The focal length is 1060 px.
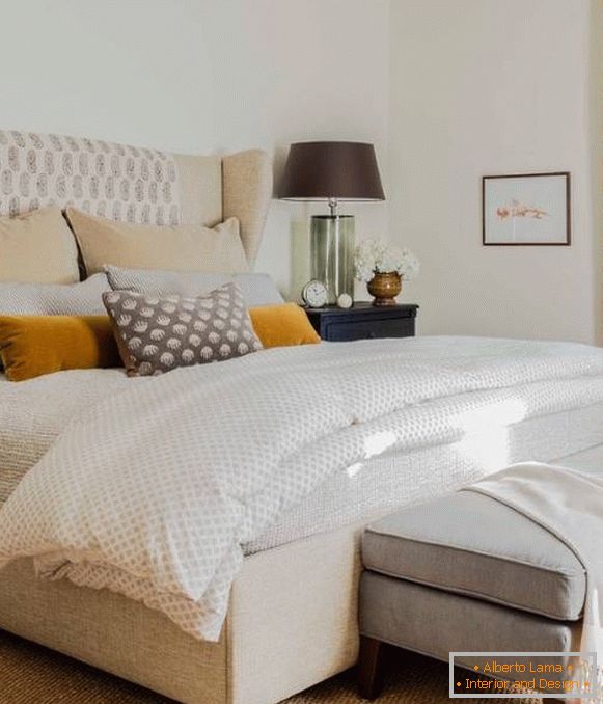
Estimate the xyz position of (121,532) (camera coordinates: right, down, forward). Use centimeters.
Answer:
(-33, 33, 194)

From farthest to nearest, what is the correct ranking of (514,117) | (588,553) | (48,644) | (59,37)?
(514,117), (59,37), (48,644), (588,553)

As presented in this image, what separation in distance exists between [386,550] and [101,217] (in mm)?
2119

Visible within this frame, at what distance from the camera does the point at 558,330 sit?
5.27 m

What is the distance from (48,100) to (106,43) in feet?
1.29

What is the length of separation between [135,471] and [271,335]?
1623 mm

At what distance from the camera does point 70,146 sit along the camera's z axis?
388 centimetres

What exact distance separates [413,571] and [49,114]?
100 inches

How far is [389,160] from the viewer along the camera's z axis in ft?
19.0

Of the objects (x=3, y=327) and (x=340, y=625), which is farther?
(x=3, y=327)

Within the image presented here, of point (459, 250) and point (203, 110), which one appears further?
point (459, 250)

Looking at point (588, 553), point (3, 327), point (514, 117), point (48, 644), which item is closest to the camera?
point (588, 553)

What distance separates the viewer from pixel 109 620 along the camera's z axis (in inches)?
86.9

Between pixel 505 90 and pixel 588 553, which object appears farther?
pixel 505 90

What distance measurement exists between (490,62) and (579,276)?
1.19 meters

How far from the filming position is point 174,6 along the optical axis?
4.47 meters

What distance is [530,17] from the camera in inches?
206

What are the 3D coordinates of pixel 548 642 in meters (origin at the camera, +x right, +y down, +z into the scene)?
(0.46, 0.54, 1.97)

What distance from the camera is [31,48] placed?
3.89 m

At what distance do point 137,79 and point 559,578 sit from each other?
3.05m

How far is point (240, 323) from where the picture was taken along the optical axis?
323cm

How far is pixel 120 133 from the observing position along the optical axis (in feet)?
14.0

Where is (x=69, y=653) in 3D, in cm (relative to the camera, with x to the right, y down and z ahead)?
(-51, 67, 234)
